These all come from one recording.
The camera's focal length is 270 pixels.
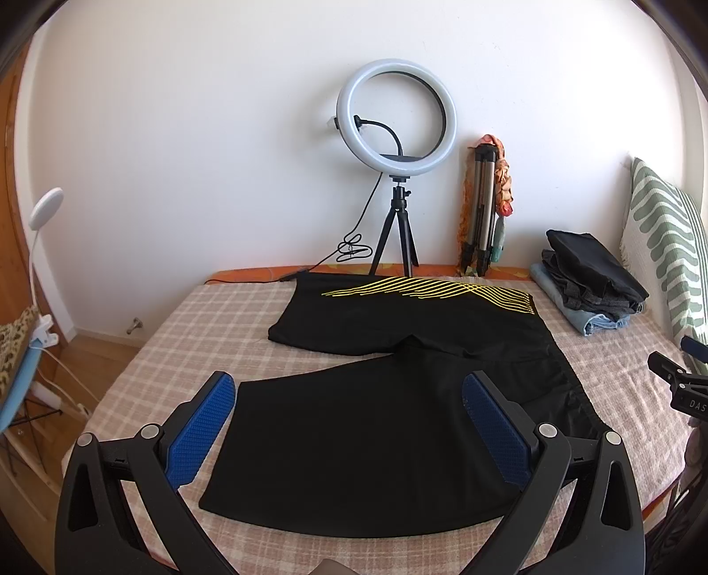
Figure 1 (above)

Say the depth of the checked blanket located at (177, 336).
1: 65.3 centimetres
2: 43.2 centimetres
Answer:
2
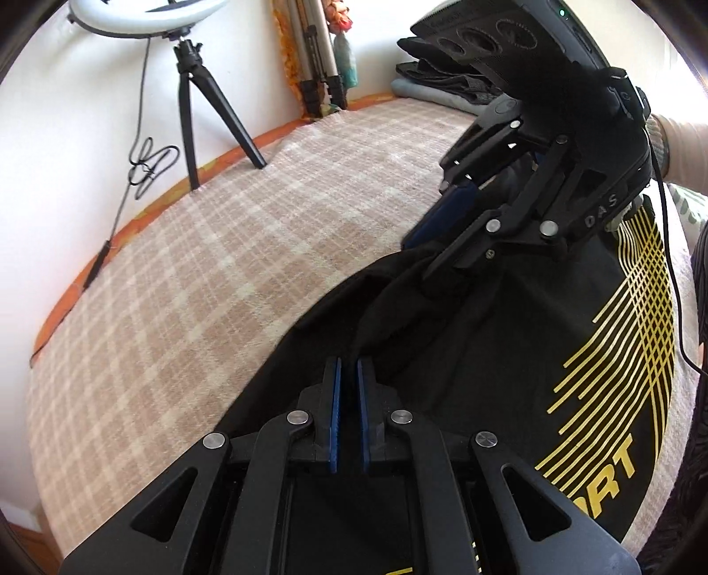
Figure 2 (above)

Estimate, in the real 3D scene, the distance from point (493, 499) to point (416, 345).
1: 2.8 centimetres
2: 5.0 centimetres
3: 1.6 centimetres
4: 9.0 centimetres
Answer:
4
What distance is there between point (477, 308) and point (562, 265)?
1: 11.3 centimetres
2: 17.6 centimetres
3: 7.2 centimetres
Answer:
3
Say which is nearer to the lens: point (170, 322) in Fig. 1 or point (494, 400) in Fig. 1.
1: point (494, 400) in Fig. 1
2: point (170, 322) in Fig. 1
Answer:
1
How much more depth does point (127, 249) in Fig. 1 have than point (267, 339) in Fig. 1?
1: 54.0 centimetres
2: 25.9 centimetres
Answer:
2
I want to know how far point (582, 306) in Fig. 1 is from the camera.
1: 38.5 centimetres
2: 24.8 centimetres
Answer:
1
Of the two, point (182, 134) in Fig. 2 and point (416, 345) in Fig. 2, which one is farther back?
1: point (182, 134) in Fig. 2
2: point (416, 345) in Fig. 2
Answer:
1
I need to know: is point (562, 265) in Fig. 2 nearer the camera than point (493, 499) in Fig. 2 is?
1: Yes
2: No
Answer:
2
